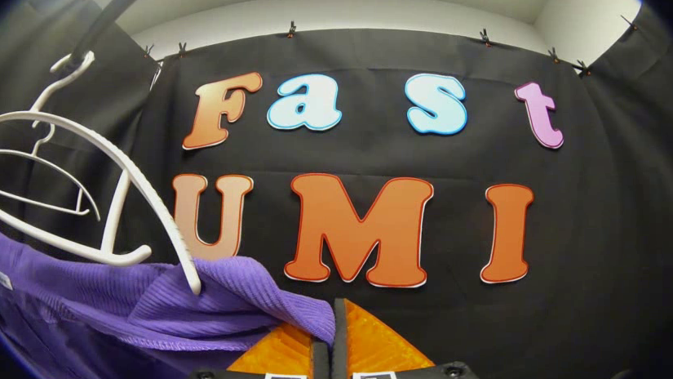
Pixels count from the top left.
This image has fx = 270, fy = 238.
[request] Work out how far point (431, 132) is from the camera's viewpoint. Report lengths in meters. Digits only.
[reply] 0.686
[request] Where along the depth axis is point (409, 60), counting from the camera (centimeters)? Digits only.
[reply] 80.3
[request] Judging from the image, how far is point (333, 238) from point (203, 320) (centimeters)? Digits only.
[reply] 51.7
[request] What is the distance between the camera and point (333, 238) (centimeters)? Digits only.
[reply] 63.4
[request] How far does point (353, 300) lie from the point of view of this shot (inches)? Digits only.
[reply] 23.3
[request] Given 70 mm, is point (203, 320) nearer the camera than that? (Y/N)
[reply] N.
